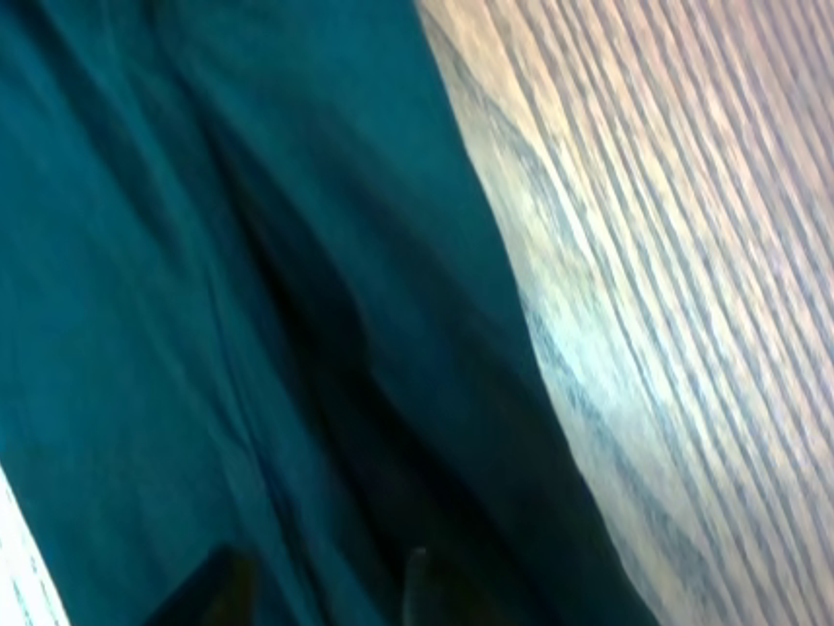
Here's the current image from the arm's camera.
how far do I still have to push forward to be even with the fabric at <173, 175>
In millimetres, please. 80 mm
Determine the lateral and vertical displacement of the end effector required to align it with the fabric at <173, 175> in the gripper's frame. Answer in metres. left 0.037 m, then up 0.046 m
